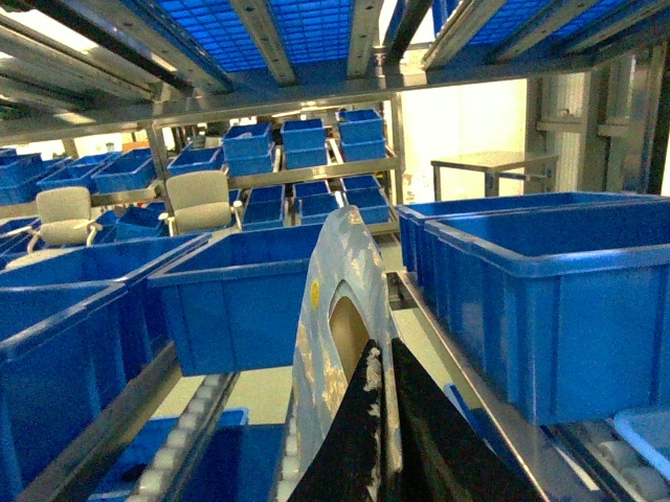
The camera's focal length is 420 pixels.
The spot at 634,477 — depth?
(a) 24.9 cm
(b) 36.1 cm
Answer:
b
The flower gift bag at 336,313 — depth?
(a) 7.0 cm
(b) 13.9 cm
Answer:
b
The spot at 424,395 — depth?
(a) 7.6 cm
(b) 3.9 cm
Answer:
a
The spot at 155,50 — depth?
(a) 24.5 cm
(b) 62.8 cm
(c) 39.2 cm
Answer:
b
